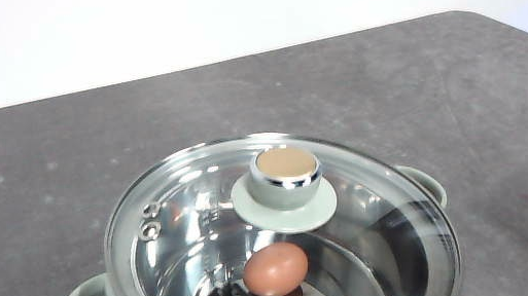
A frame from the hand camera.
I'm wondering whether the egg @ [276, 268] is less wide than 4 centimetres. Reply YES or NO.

NO

